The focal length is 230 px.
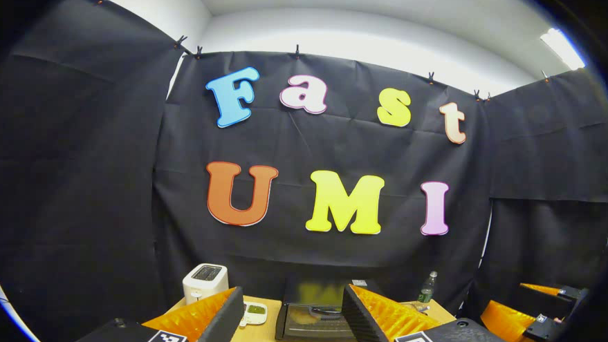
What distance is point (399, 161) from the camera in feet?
3.16

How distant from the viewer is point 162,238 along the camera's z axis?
78.4cm

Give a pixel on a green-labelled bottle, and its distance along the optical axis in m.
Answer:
[426,286], 0.627 m

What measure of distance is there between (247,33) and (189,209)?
1174mm

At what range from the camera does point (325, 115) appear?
0.99m

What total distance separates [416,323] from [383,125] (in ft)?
3.35

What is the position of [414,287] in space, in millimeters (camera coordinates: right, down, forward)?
(535, 608, 815)

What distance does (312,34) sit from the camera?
110.3 centimetres

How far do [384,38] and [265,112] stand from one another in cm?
100.8

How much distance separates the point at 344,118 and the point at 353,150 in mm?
178

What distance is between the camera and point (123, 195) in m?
0.63

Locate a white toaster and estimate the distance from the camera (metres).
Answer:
(205,281), 0.561 metres

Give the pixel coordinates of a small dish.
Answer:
[254, 312]

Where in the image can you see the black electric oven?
(315,317)

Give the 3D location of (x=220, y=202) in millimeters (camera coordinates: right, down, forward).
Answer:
(-354, 144, 878)

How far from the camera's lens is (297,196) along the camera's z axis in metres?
0.92

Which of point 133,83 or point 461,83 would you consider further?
point 461,83

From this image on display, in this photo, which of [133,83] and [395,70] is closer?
[133,83]

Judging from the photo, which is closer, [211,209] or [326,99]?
[211,209]

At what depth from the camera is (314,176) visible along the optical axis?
943 mm

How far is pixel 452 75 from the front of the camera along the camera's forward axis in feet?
3.36
